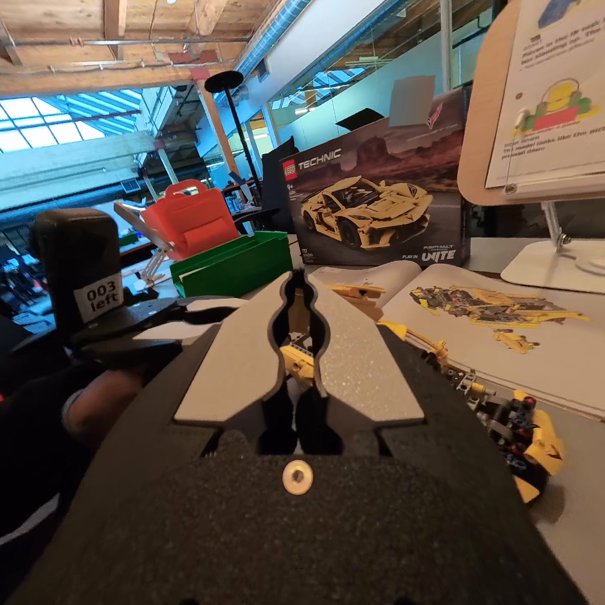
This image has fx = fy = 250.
Operator: Do you think the point at x=536, y=34 or the point at x=360, y=337 is closer to the camera?
Robot: The point at x=360, y=337 is in front.
Operator: Find the depth of the point at x=119, y=406. (Unit: inches)
Robot: Around 8.2 in.
Operator: Estimate depth: the point at x=134, y=240. (Unit: inches)
Robot: Estimated at 123.8 in.
Operator: Quick one: depth of the point at x=571, y=45? (Unit: inches)
Robot: 10.6 in or so.
